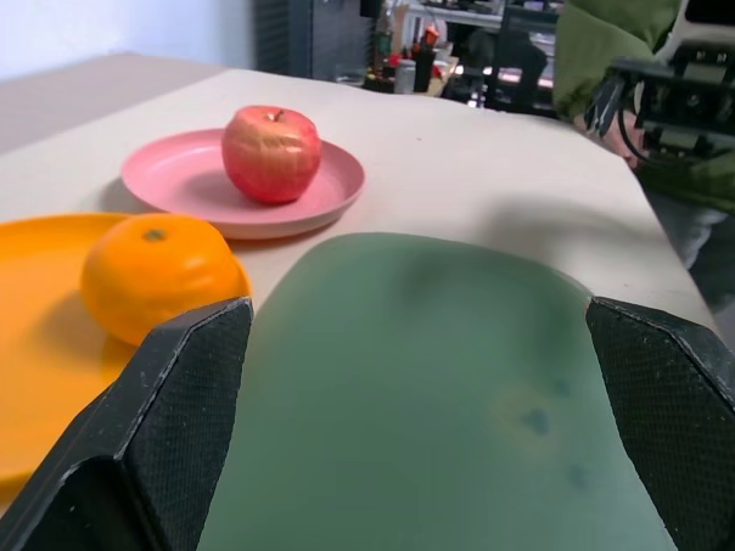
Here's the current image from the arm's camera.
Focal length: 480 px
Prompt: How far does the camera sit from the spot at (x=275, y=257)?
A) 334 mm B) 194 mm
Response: A

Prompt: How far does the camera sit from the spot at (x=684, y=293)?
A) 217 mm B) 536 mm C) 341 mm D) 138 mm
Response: C

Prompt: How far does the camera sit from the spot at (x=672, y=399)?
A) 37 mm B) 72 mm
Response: B

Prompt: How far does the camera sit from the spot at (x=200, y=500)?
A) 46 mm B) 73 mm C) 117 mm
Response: B

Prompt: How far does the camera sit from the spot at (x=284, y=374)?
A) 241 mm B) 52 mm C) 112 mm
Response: A

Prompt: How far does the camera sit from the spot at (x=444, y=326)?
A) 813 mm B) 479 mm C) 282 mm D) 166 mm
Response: C

